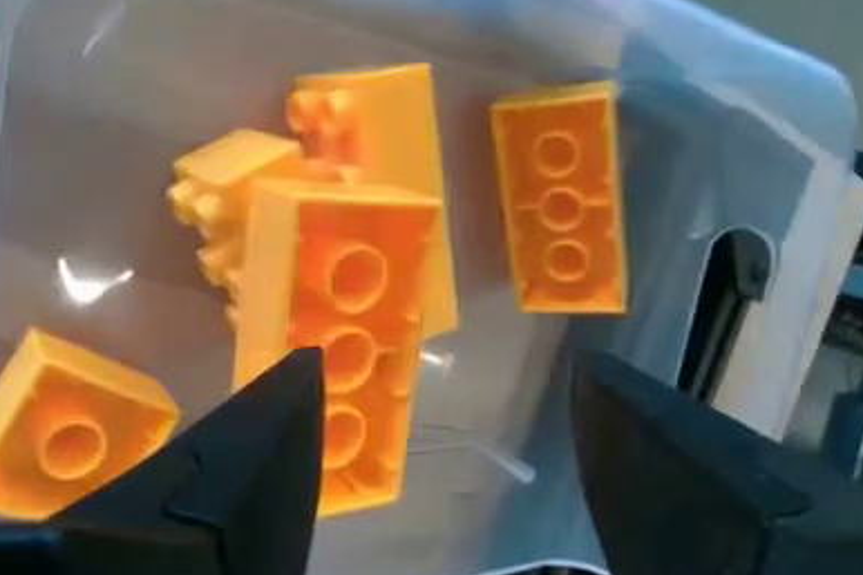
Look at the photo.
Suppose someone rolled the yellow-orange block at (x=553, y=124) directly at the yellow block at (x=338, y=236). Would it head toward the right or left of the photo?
left

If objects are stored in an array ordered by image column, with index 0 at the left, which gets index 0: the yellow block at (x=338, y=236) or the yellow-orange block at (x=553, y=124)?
the yellow block

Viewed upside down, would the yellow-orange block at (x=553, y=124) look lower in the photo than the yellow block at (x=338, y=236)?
yes

